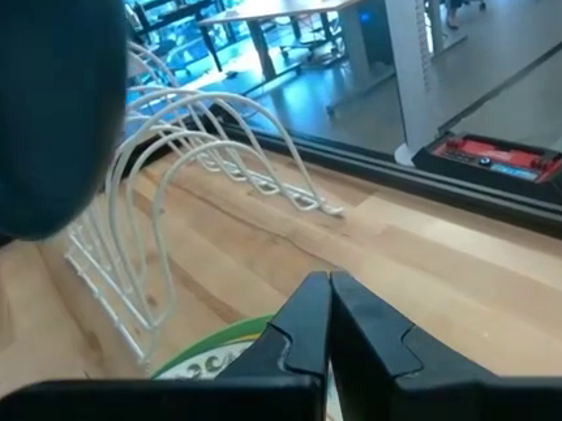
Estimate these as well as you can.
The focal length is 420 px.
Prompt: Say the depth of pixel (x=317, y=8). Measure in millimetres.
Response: approx. 2618 millimetres

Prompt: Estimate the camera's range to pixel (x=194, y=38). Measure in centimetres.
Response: approx. 376.8 centimetres

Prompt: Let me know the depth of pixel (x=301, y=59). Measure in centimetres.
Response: approx. 386.8 centimetres

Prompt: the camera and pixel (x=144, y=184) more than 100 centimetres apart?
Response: nope

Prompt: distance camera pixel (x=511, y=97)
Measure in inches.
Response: approx. 92.5 inches

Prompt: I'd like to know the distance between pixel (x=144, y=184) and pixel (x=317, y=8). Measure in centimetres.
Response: approx. 229.5 centimetres

